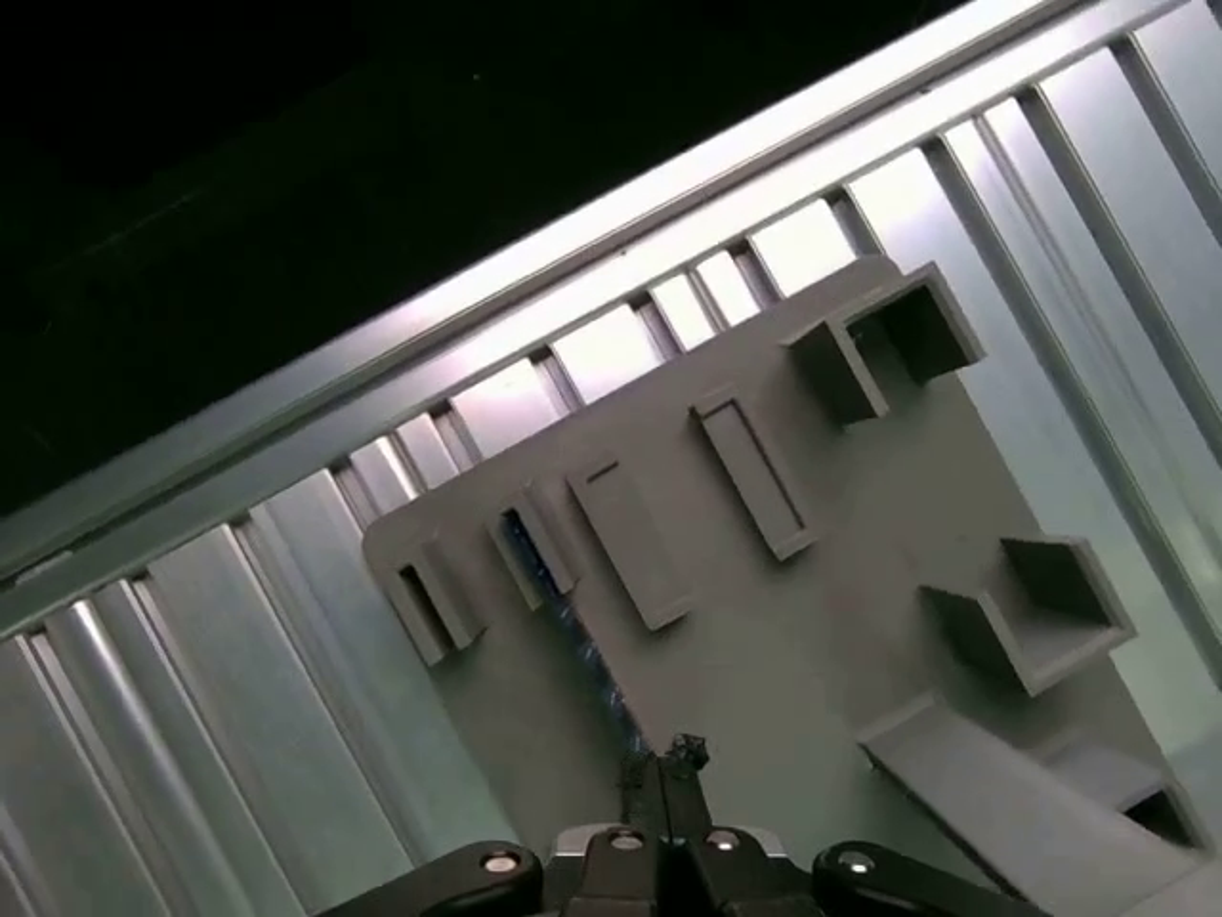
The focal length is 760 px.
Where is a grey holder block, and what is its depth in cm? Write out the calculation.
Pixel: (1051, 616)
Edge pixels: (957, 654), (1100, 569)
Size in the image = √((1100 − 957)² + (654 − 569)²) = 166 px
Actual size ≈ 5.2 cm
Distance = focal length × actual size ÷ size in the image = 760 × 5.2 ÷ 166 = 23.8 cm
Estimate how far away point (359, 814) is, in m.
0.26
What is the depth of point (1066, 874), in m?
0.15
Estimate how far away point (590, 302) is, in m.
0.26
